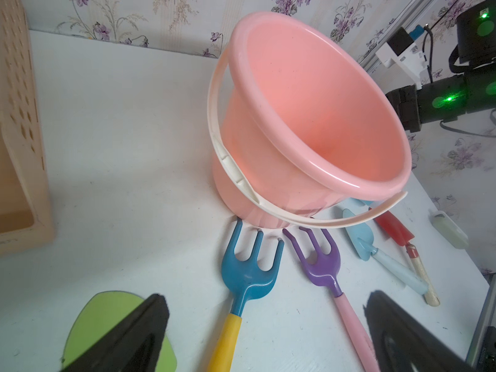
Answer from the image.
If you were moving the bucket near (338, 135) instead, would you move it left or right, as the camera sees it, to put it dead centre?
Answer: left
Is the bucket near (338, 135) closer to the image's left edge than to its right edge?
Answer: no
